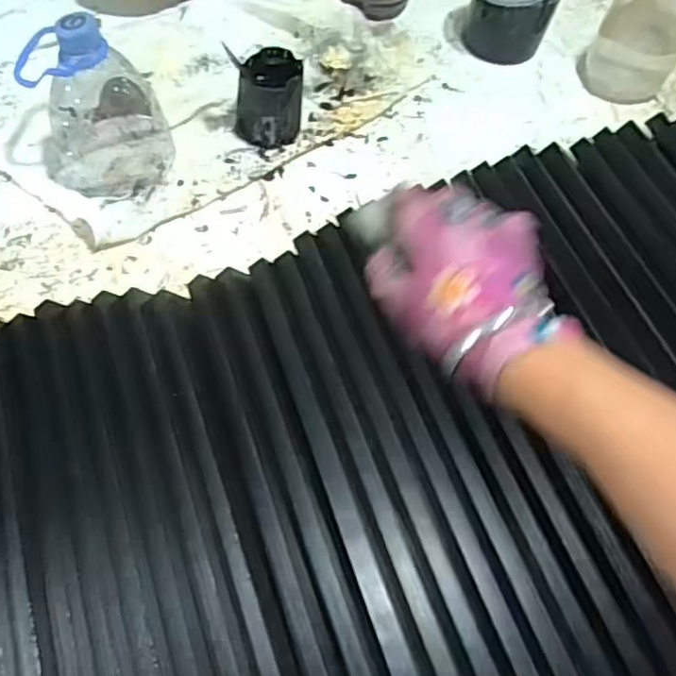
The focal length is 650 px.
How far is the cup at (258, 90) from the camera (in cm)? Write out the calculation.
Opposite edges: (266, 47), (266, 149)
Actual size ≈ 9.0 cm
Apparent size = 149 - 47 = 102 px
Depth = focal length * actual size / apparent size = 650 * 9.0 / 102 = 57.4 cm
